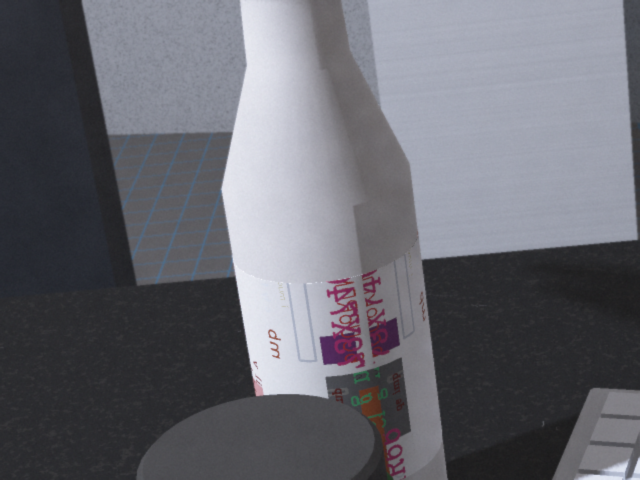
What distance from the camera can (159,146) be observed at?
3.13m

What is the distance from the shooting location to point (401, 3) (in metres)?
1.70

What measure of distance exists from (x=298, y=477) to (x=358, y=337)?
87 mm

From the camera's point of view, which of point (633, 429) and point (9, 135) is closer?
point (633, 429)

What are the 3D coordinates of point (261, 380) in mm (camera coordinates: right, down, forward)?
(-19, 45, 538)

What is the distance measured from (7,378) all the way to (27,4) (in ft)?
3.33

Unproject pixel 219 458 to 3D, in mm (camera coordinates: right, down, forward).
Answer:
(-27, 59, 452)

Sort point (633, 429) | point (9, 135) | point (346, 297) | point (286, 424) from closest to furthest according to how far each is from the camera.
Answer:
point (286, 424) < point (346, 297) < point (633, 429) < point (9, 135)

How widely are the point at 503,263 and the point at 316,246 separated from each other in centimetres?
28.7

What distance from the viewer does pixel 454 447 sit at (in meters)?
0.63

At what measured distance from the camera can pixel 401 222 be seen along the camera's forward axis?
20.30 inches

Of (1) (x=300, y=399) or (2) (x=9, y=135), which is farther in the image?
(2) (x=9, y=135)

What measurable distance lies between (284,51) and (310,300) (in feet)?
0.25

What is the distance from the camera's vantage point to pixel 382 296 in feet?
1.69

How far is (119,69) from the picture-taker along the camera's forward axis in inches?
124.58

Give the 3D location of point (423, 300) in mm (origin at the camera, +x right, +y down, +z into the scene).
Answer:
(33, 19, 536)

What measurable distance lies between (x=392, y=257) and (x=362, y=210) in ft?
0.07

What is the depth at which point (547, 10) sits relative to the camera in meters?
1.69

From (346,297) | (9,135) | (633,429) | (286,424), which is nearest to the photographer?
(286,424)

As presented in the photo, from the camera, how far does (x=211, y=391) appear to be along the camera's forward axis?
69.9 cm

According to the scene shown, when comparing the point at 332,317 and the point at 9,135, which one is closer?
the point at 332,317

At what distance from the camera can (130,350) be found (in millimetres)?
745
